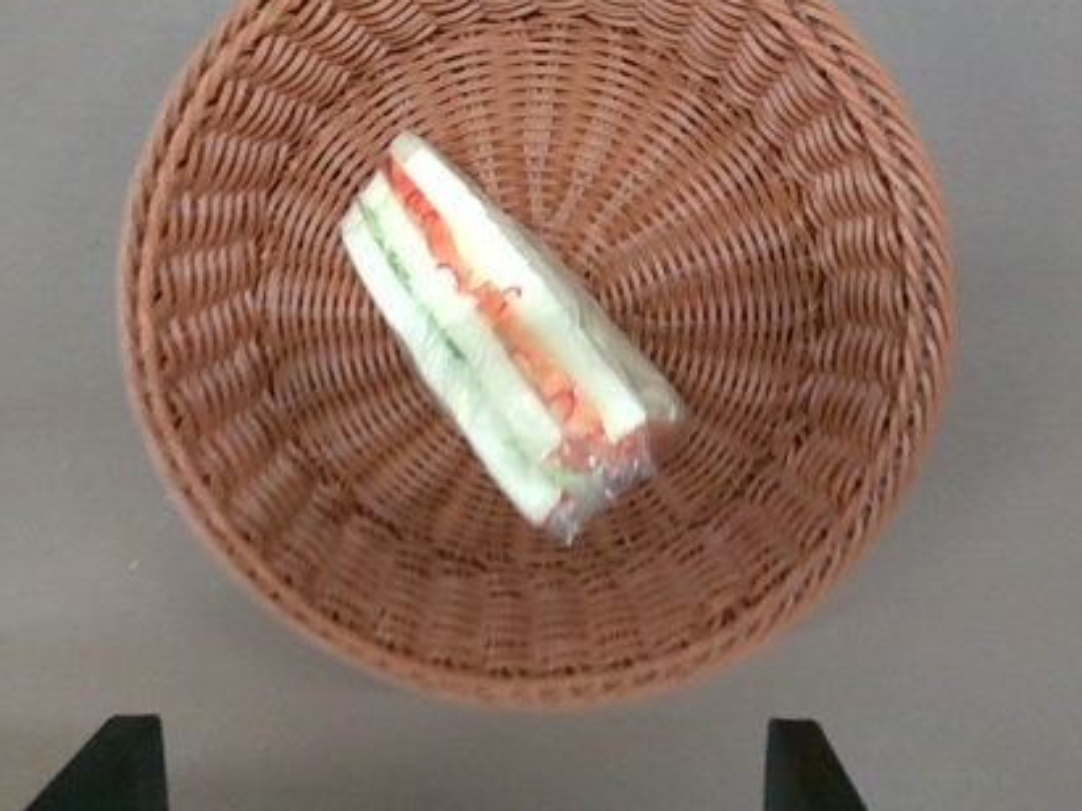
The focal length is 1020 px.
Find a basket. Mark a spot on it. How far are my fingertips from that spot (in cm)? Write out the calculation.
Where the fingertips would meet: at (473, 733), depth ≈ 16.3 cm
Basket: at (227, 106), depth ≈ 35.2 cm
Ahead = object depth - fingertip depth = 35.2 - 16.3 = 18.9 cm
Right of the fingertips ≈ -9.9 cm
Down from the fingertips ≈ -15.6 cm
Total distance = √(ahead² + right² + down²) = √(18.9² + (-9.9)² + (-15.6)²) = 26.4 cm
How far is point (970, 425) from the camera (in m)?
0.418
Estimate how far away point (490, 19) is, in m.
0.372
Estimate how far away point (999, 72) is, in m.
0.382
